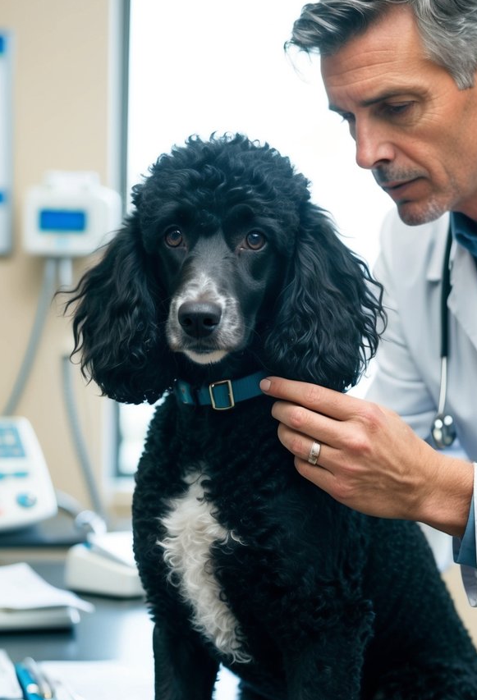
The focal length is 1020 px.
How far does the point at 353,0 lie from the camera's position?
1.20m

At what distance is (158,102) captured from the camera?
9.74 feet

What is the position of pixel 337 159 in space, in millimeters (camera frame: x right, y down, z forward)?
(281, -543, 2900)

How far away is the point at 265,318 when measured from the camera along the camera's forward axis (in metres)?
1.05

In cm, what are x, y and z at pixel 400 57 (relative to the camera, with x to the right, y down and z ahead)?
(19, -35, 122)

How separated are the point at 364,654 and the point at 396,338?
60 centimetres

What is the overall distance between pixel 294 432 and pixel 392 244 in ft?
2.22

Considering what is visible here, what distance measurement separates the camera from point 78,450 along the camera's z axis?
2.69m

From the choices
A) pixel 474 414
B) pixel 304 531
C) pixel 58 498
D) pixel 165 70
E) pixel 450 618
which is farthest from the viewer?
pixel 165 70

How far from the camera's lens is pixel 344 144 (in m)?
2.90

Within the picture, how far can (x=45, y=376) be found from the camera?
2.71m

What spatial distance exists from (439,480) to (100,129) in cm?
189

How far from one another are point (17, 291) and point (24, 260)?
0.08 meters

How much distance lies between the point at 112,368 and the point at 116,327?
0.04 metres

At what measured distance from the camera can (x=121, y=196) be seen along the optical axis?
9.70 ft

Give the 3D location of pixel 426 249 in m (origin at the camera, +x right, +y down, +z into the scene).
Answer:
(0.27, -0.15, 1.49)

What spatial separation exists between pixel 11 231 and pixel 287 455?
190cm

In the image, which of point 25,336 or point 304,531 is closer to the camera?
point 304,531

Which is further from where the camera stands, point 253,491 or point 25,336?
point 25,336

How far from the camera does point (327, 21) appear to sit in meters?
1.22

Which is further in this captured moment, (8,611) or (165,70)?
(165,70)

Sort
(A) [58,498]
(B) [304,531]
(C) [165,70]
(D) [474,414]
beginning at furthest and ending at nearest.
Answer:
(C) [165,70]
(A) [58,498]
(D) [474,414]
(B) [304,531]

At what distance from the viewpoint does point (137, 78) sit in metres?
2.97
